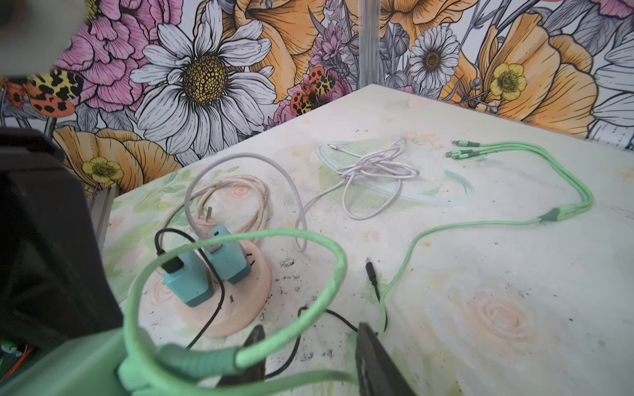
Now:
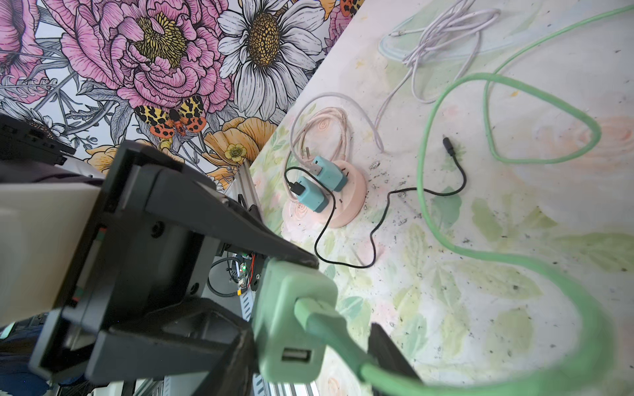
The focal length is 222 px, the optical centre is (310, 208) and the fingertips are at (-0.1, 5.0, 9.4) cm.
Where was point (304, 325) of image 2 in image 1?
out of view
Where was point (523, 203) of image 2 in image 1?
[443, 373]
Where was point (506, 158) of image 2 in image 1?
[423, 308]
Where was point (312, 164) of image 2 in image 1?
[209, 235]
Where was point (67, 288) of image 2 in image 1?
out of view
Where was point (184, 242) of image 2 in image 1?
out of view
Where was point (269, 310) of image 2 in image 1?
out of view
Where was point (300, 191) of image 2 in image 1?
[175, 268]
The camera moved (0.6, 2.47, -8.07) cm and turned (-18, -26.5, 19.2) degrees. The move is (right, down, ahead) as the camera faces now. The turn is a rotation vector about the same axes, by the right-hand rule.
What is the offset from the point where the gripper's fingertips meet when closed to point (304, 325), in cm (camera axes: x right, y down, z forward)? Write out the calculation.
Match in image 1: out of view, so can't triangulate
Depth: about 7.7 cm
Right of the camera: about -0.2 cm
Down from the camera: about 3.7 cm
From the fingertips = (right, down, depth) - fingertips = (-0.2, 3.7, 7.7) - (-0.1, 5.0, 9.4) = (-0.1, -1.3, -1.7) cm
Between the fingers? no
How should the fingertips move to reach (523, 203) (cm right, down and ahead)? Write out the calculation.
Match in image 1: (443, 373)
Lens distortion: small
With the camera's turn undone = (443, 373) rotated by (18, 26.5, -19.2) degrees = (669, 256)
Disparity in x = 669 - 523 = 146 px
Pixels from centre = 669 - 310 = 359 px
Depth = (focal length * move right - pixels from centre * move ahead) / disparity = (222 * 0.6 - 359 * (-8.07)) / 146 = (133.2 - (-2897.13)) / 146 = 3030.33 / 146 = 20.8 cm
Right of the camera = (x - centre x) * depth / focal length = (523 - 310) * 20.8 / 222 = 20.0 cm
Down from the camera = (y - centre y) * depth / focal length = (203 - 208) * 20.8 / 222 = -0.5 cm
From the fingertips = (right, down, depth) - fingertips = (20.0, -0.5, 20.8) - (-0.1, 5.0, 9.4) = (20.1, -5.5, 11.4) cm
Between the fingers? no
